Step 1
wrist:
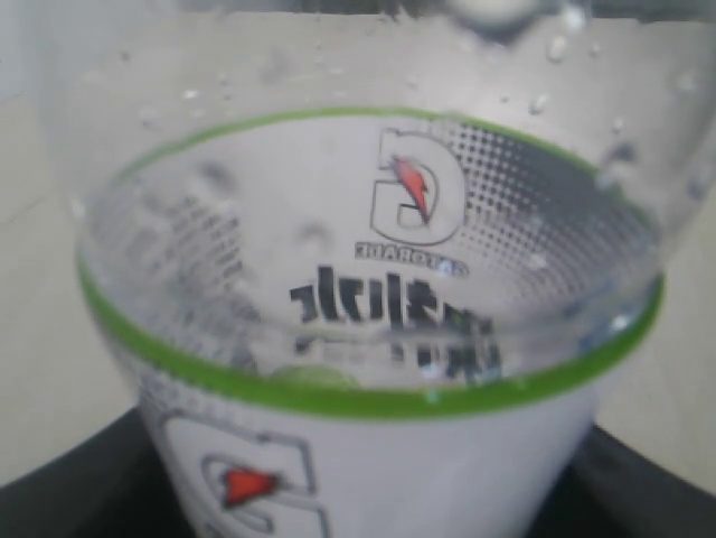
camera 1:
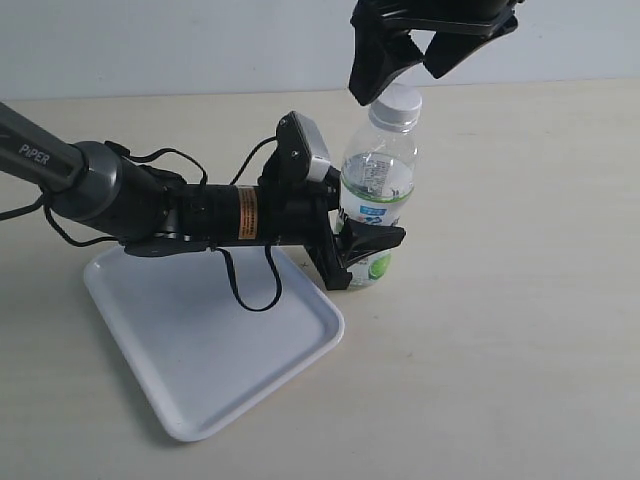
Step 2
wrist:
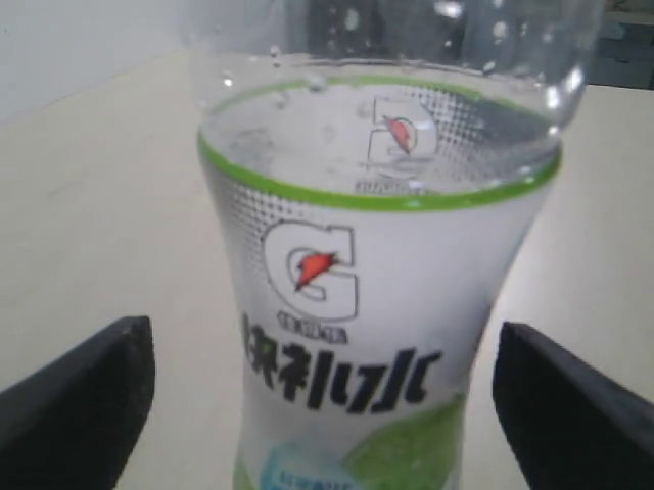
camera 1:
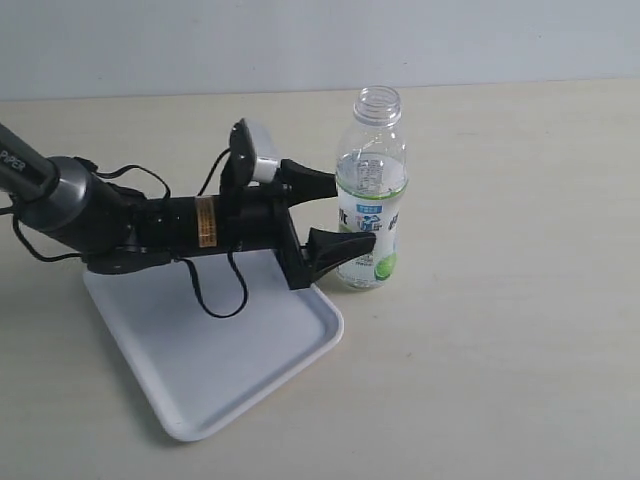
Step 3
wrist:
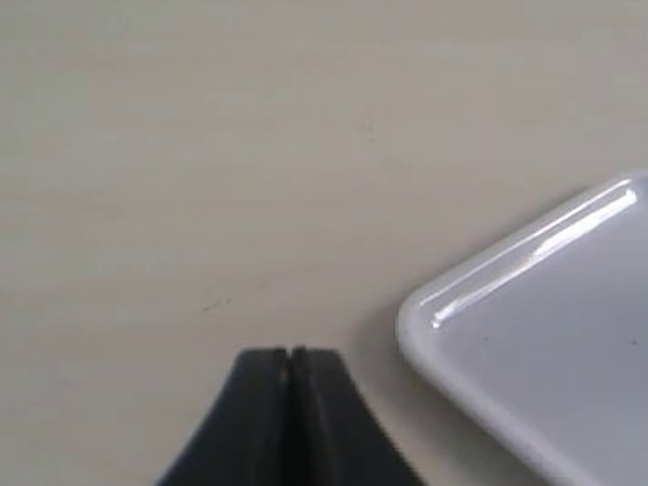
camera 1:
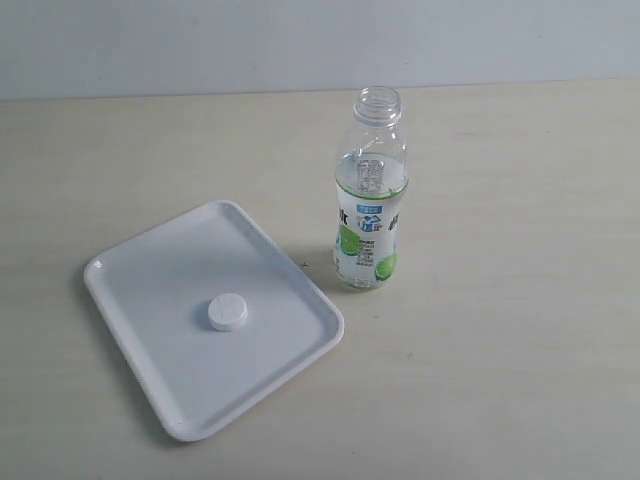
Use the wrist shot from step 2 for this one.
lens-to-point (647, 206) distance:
387 mm
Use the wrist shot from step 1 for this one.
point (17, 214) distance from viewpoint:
328 mm
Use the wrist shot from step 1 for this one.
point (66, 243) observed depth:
303 mm
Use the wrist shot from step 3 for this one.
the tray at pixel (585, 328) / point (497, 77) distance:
214 mm
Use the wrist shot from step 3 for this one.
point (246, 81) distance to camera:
531 mm
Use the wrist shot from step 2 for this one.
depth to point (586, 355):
246 mm
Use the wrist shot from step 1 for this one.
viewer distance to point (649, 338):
232 mm
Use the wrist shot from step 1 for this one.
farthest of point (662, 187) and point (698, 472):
point (662, 187)
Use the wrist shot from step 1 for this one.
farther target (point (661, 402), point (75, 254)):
point (75, 254)
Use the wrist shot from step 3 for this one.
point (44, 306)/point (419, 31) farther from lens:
point (419, 31)
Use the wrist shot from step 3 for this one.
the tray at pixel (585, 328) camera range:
375 mm
